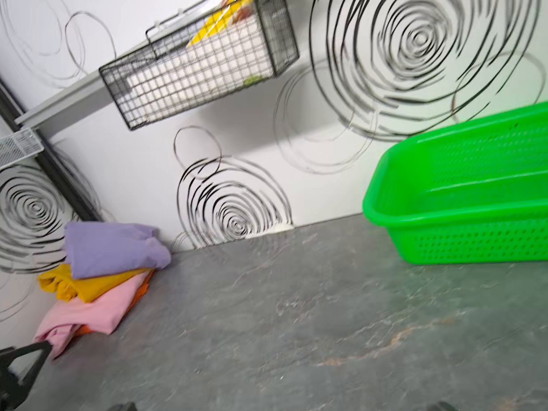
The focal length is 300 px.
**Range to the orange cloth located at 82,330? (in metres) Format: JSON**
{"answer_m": 0.641}

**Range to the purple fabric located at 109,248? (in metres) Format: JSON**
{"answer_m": 0.666}

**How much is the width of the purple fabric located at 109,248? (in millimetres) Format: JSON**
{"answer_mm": 122}

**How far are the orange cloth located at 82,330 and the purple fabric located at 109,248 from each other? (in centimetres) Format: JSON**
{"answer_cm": 17.0}

